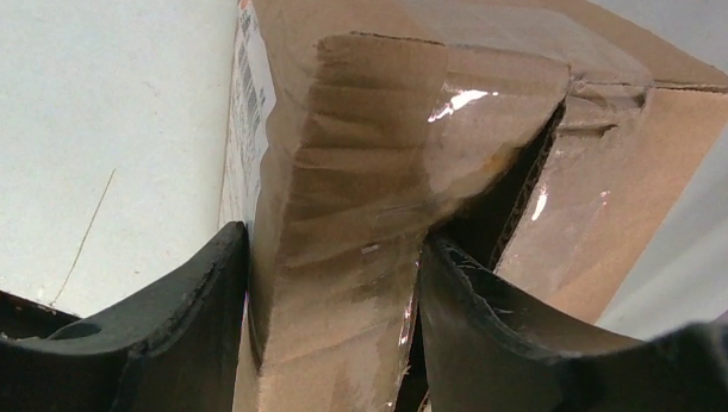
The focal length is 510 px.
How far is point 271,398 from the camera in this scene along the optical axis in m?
0.13

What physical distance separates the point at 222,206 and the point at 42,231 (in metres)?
0.07

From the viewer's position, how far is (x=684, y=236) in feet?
1.54

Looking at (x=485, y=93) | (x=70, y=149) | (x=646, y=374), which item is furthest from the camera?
(x=70, y=149)

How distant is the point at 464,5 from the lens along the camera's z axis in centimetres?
12.0

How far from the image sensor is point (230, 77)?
0.636 feet

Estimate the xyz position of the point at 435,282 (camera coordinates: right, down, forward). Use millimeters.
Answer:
(15, 17, 114)

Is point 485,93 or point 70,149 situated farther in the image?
point 70,149

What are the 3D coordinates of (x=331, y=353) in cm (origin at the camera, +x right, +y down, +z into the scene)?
(-0.8, 3.6, 12.7)

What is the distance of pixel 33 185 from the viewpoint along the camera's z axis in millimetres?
187

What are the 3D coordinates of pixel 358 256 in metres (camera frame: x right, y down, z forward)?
(-0.001, 0.011, 0.111)

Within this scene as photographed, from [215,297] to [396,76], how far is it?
53mm

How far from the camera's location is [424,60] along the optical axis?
0.286 feet

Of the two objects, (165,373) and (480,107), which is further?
(480,107)

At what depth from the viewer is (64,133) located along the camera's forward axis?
18.0cm

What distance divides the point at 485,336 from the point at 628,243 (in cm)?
8.2

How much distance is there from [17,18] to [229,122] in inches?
3.05

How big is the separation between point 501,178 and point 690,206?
1.331 ft

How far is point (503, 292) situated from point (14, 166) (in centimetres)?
17.7

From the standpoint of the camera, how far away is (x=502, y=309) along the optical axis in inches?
3.44

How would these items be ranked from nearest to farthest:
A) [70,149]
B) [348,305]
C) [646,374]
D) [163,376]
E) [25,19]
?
[646,374], [163,376], [348,305], [25,19], [70,149]

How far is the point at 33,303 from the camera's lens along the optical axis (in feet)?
0.72

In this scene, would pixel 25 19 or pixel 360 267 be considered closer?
pixel 360 267
